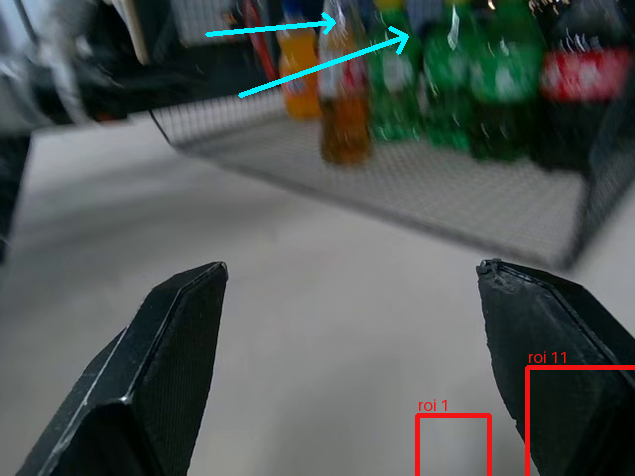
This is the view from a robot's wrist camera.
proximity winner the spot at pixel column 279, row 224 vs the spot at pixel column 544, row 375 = spot at pixel column 544, row 375
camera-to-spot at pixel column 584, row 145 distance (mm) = 312
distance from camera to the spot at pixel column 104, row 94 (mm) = 322
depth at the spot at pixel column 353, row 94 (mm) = 365
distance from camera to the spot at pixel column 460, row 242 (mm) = 250
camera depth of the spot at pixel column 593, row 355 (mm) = 60
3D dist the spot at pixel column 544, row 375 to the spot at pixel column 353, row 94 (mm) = 335
